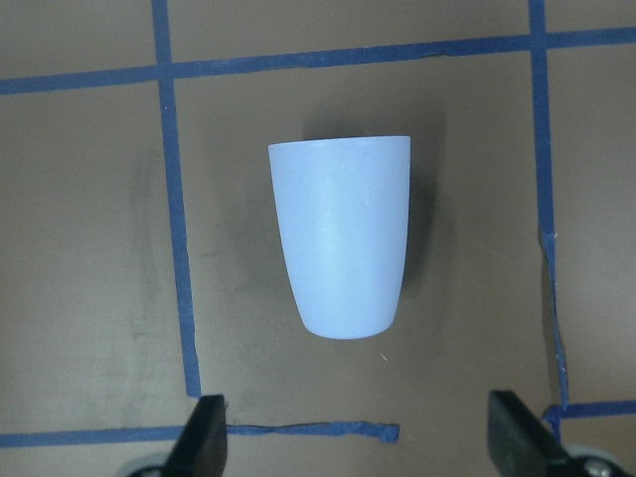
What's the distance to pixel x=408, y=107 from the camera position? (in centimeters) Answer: about 29.2 cm
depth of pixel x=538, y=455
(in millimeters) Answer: about 112 mm
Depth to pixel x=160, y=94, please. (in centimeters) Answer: about 29.5 cm
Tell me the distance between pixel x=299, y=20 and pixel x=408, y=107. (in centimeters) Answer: about 8.8 cm
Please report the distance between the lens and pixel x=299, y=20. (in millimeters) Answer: about 289 mm
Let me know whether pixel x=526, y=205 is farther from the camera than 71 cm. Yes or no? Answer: no
